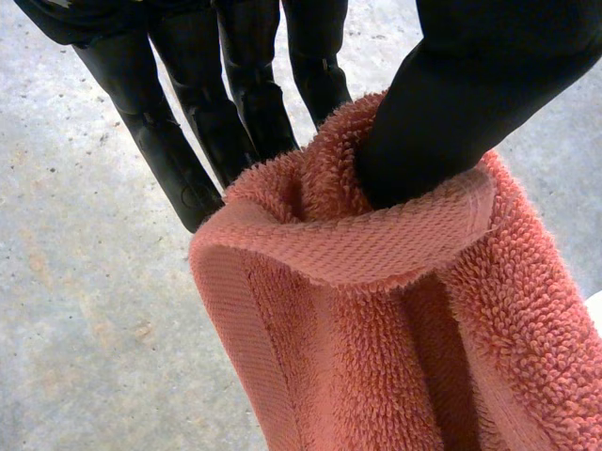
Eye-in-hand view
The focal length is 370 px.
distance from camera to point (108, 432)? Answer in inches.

21.7 in

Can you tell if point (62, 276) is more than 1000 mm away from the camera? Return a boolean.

false

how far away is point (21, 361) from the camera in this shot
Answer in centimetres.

55.6 cm

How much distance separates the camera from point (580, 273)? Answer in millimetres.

855 mm

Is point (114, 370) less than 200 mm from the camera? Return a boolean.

false

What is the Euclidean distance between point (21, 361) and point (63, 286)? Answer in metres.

0.122 m

